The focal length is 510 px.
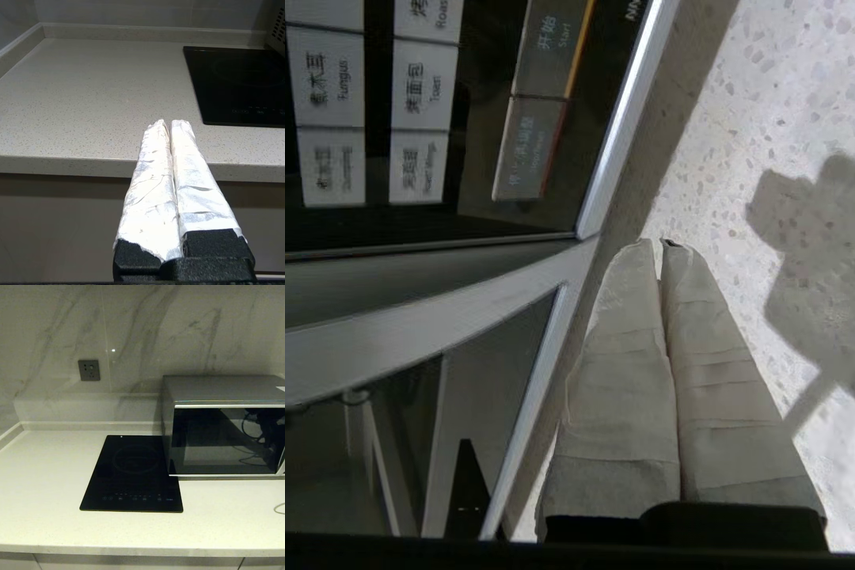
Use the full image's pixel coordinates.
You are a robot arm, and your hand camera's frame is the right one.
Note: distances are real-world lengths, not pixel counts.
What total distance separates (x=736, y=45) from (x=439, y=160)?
3.49 inches

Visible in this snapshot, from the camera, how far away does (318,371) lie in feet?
0.436

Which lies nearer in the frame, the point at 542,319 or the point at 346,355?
the point at 346,355

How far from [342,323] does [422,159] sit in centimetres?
4.6

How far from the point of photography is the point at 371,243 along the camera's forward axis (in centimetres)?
14.6

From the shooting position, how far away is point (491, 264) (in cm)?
16.0

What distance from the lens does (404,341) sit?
14.5cm

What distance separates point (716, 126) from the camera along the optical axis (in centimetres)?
15.2

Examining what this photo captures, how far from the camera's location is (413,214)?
145mm

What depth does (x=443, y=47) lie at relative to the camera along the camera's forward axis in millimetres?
116

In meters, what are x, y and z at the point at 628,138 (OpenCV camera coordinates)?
(0.018, -0.045, 0.155)

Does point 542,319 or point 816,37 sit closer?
point 816,37

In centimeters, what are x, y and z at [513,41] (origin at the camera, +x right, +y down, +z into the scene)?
(-1.3, -5.8, 12.2)

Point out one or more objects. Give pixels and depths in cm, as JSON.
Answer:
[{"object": "keypad panel", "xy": [337, 119], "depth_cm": 11.8}]

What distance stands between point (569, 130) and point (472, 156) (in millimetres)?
28

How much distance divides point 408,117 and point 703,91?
0.287ft

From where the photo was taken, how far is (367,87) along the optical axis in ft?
0.380
